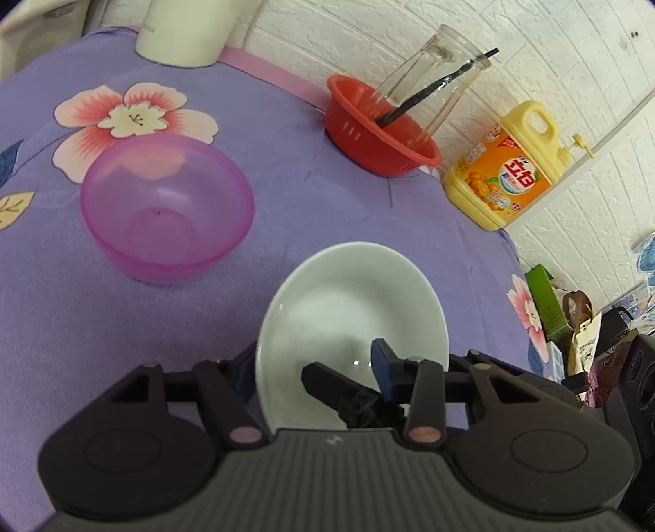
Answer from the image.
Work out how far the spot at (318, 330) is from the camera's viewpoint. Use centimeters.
Roughly 15.3 centimeters.
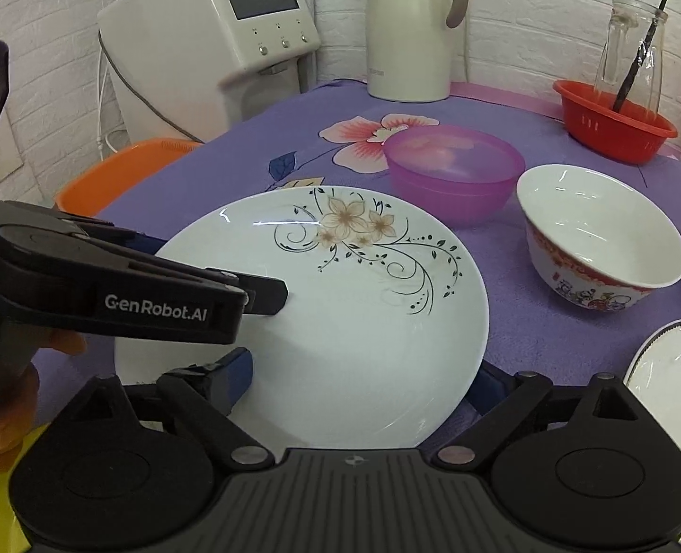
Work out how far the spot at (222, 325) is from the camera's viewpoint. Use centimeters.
Roughly 10.5 centimeters.
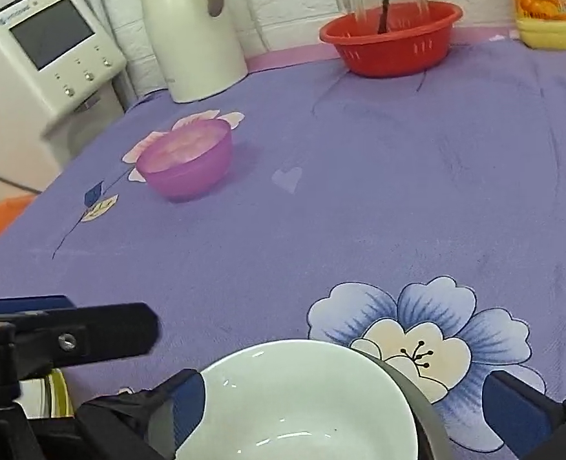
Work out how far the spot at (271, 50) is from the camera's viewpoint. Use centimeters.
Roughly 76.9 centimeters.
